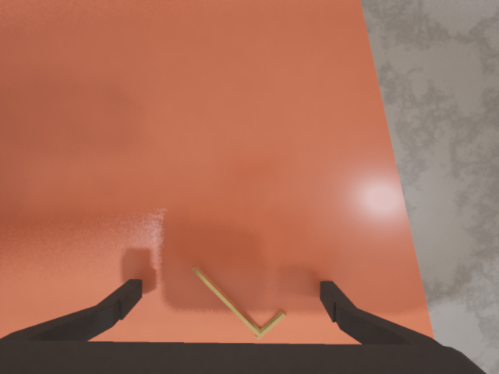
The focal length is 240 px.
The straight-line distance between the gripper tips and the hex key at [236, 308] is 11 millimeters.
